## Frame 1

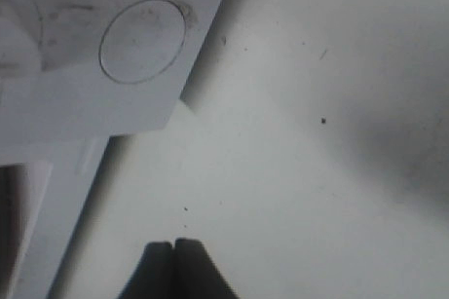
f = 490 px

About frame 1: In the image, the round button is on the left.
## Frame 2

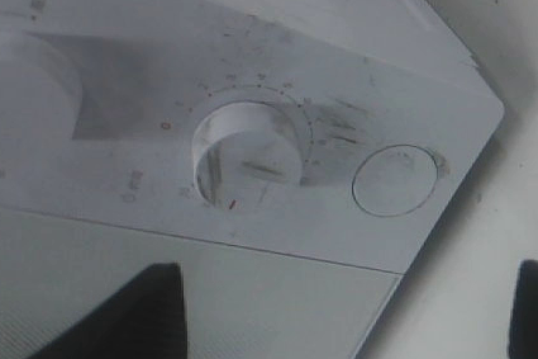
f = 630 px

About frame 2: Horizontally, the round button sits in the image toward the right.
